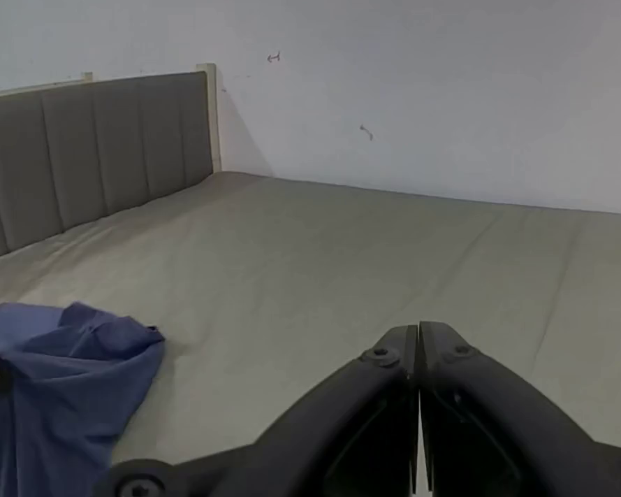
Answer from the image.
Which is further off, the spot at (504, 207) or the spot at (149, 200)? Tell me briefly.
The spot at (149, 200) is further.
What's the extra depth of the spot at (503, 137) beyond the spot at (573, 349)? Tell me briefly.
Something like 0.475 m.
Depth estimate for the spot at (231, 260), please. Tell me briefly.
Looks like 0.812 m.
